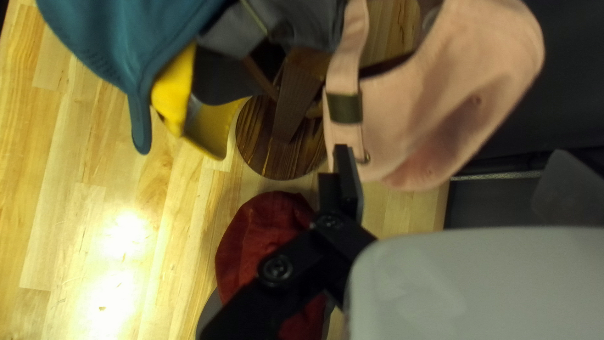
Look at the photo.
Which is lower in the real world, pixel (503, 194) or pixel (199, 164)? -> Pixel (199, 164)
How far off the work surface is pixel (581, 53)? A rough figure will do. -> 8 inches
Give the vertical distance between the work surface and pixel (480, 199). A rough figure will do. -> 3 inches
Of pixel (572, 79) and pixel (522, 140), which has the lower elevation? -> Pixel (522, 140)
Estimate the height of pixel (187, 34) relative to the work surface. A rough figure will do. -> 15 inches
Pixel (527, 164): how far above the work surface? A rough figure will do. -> 7 inches
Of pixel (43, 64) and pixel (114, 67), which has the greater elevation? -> Pixel (114, 67)
